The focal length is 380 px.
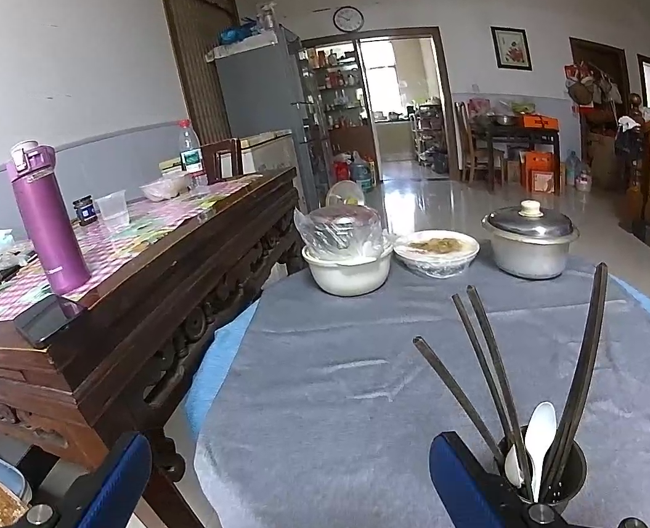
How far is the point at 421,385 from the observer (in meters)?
0.472

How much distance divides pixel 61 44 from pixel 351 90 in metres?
3.816

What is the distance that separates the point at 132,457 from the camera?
8.8 centimetres

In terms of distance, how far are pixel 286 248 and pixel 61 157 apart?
1168mm

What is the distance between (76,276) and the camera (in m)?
0.438

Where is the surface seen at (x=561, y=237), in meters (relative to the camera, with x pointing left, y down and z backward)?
(-0.471, -0.073, -0.649)

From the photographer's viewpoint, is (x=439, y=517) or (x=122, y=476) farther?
(x=439, y=517)

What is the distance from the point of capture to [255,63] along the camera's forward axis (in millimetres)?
2840

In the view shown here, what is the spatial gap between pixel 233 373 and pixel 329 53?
15.978ft

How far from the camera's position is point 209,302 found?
66.2 centimetres

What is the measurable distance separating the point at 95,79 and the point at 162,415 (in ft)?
6.228

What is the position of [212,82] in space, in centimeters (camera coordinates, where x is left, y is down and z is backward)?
(90.1, -160.2, -289.3)

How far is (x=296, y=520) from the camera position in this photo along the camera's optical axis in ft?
1.008

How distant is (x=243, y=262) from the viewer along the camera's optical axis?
0.803 m

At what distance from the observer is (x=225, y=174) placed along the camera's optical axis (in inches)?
62.55

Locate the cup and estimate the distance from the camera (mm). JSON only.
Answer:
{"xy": [560, 477], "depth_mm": 231}

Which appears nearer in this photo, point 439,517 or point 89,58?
point 439,517

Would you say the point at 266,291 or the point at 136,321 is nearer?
the point at 136,321
